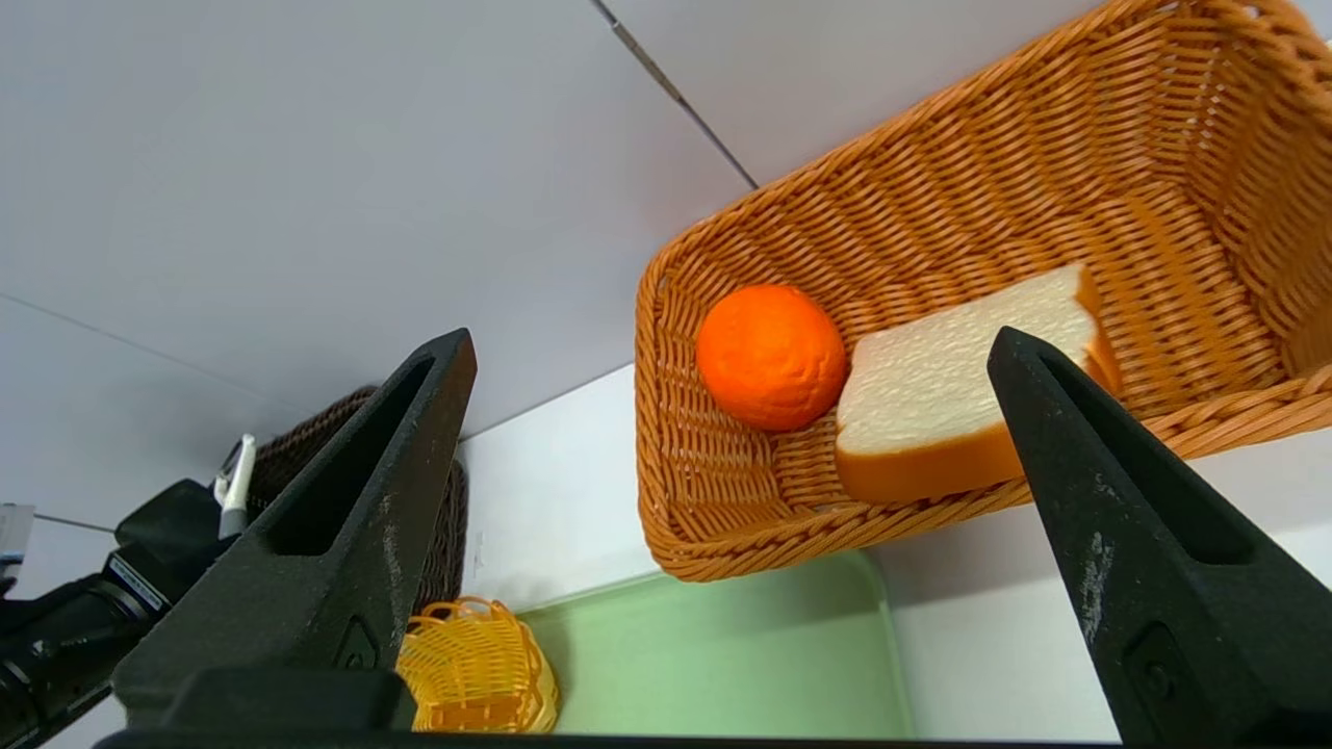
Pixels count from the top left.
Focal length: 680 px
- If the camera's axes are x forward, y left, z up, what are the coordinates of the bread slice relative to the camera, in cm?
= 23.9, -8.9, -1.8
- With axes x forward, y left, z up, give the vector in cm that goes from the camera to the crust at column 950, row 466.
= 22.9, -9.5, -2.8
